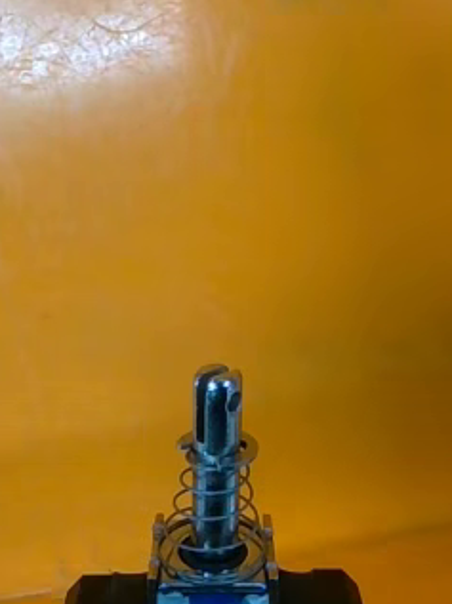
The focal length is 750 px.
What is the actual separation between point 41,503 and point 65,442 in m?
0.024

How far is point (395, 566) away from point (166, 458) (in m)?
0.077

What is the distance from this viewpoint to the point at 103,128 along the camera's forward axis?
20.0 centimetres

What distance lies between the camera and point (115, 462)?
0.773ft

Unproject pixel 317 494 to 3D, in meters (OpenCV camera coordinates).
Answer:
(0.028, 0.059, 0.237)

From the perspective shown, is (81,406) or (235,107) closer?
(235,107)

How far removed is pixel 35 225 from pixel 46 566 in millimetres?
115

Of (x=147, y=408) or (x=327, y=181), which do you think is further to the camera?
(x=147, y=408)

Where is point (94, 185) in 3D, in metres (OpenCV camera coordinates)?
(-0.036, -0.032, 0.205)

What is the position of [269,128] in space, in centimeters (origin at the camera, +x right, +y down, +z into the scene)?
(1.2, -4.7, 19.9)

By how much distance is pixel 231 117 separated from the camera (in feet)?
0.650

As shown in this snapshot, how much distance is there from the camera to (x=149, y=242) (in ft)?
0.691

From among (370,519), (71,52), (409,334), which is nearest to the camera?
(71,52)

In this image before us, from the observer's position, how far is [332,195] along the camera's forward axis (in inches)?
8.06

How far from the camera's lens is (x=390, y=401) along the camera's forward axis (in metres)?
0.226

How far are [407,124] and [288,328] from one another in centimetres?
6.6

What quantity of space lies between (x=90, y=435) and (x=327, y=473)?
73 millimetres

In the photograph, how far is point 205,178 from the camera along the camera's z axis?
20.4 cm

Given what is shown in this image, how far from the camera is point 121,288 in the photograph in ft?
0.708

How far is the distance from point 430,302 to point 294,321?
39 millimetres

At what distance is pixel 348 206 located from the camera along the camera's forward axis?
206mm

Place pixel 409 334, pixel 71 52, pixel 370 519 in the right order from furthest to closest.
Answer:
pixel 370 519, pixel 409 334, pixel 71 52

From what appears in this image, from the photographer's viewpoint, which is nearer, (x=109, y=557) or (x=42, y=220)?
(x=42, y=220)
